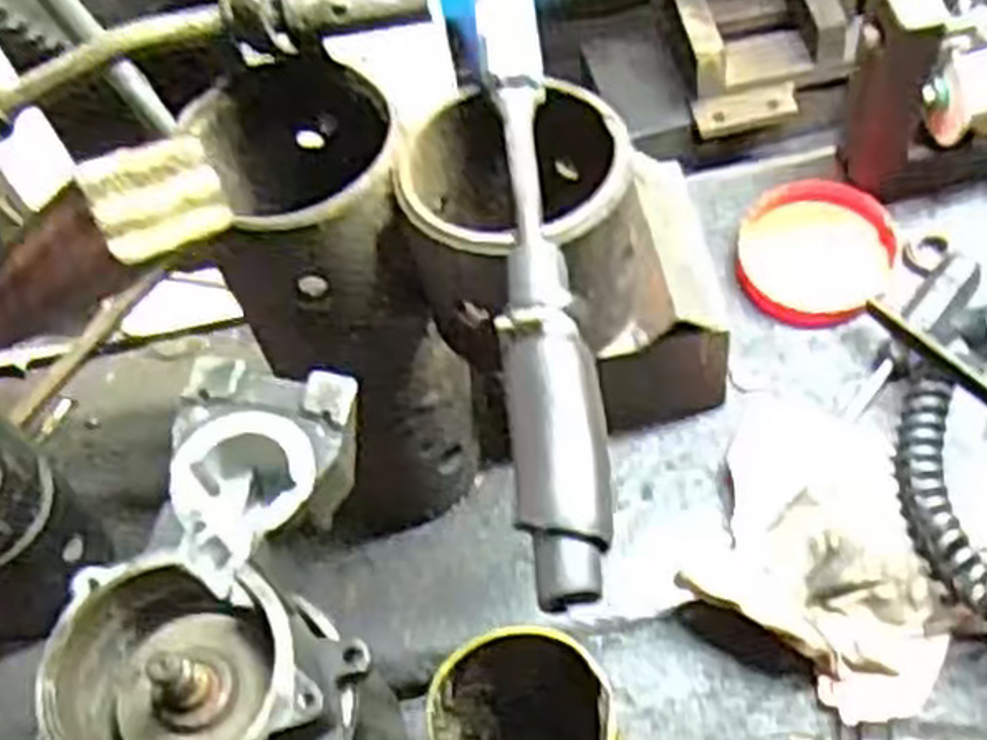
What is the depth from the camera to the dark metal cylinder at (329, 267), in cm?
52.9
